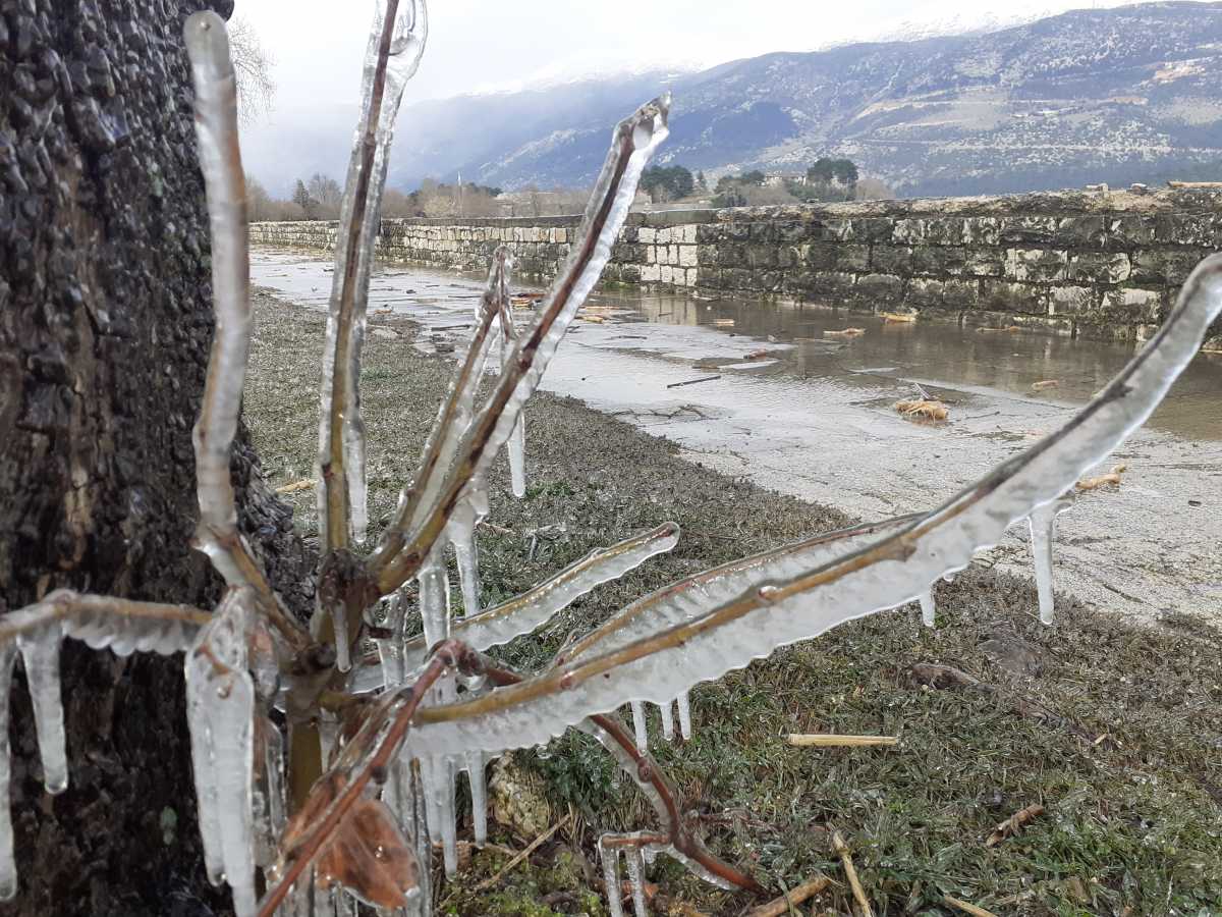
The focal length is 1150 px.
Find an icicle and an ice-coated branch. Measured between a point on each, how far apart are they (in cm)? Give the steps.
Icicle: pixel (47, 701), depth ≈ 56.7 cm
Ice-coated branch: pixel (227, 314), depth ≈ 53.0 cm
Difference across the image ≈ 21.2 cm
Depth difference = 56.7 − 53.0 = 3.7 cm
Total distance = √(difference across the image² + depth difference²) = √(21.2² + 3.7²) = 21.5 cm
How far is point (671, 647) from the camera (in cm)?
55.3
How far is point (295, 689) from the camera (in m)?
0.610
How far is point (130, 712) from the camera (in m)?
0.742
